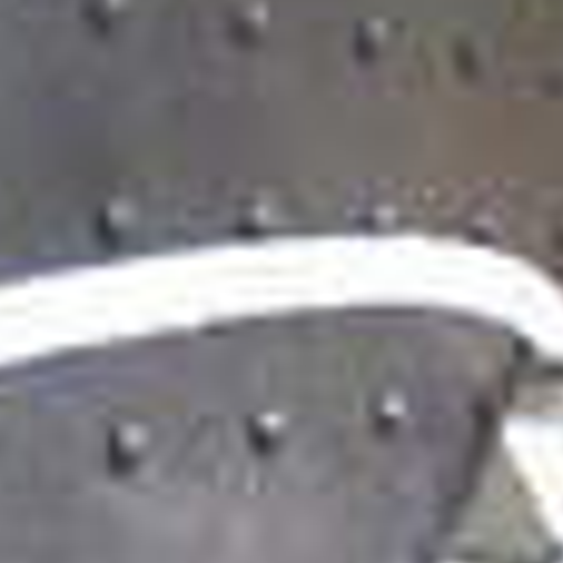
> Estimate depth: the surface at (74, 449). Reply in plain English.
I'd estimate 142 mm.
> Please tell me the depth of the surface at (172, 4) as seen from the camera. Reply in plain English.
Roughly 156 mm.
> What distance is the surface at (429, 439) from the camera at? Reply in plain English.
Roughly 178 mm.
